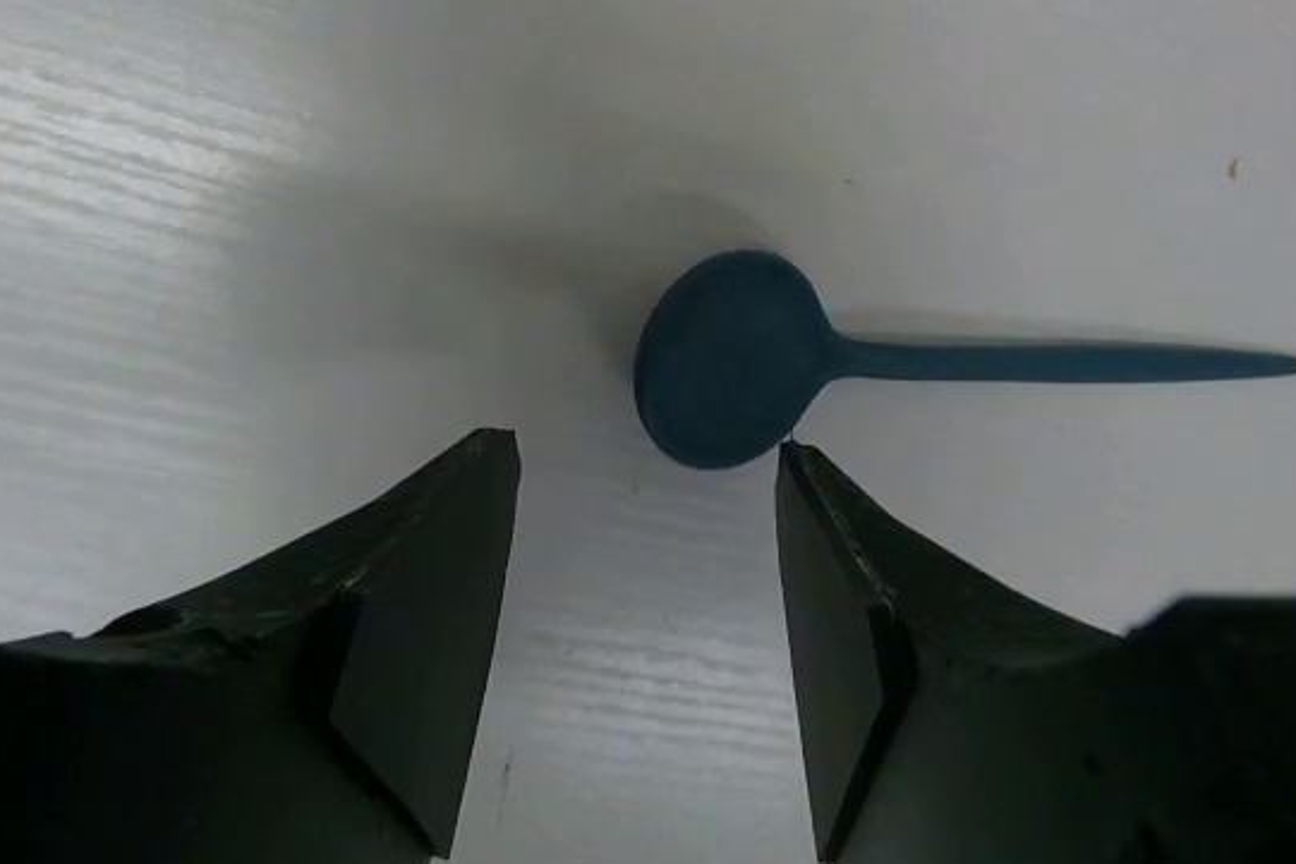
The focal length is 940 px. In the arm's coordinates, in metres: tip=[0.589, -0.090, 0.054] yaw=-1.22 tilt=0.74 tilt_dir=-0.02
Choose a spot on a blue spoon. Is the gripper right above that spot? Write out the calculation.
Blue spoon: at (739, 348)
Going straight down, the gripper lands at: (595, 407)
Error right in the picture ~ 0.024 m
Error up in the picture ~ 0.013 m
Picture right, in the arm's axes = (cos(yaw), sin(yaw)) = (cos(-1.22), sin(-1.22)) = (0.344, -0.939)
Picture up, in the arm's axes = (-sin(yaw), cos(yaw)) = (0.939, 0.344)
Move = error right * picture right + error up * picture up = 0.024 * (0.344, -0.939) + 0.013 * (0.939, 0.344) = (0.020, -0.018) m
New position = tip + move = (0.589, -0.090) + (0.020, -0.018) = (0.609, -0.108) m
Distance to move = sqrt(0.020**2 + (-0.018)**2) = 0.027 m
Lined up (within 0.02 m)? 0.027 >= 0.02, so no
